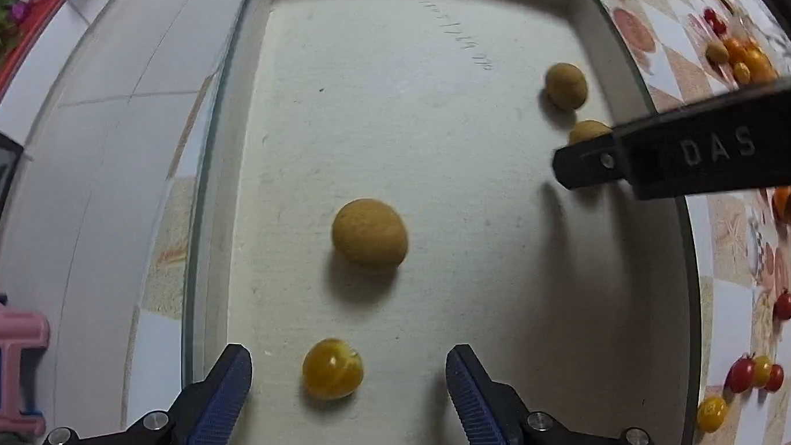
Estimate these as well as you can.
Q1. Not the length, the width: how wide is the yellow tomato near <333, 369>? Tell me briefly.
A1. Around 2.1 cm, I'd say.

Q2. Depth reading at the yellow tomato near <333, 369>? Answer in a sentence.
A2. The camera is 11.8 cm from the yellow tomato near <333, 369>.

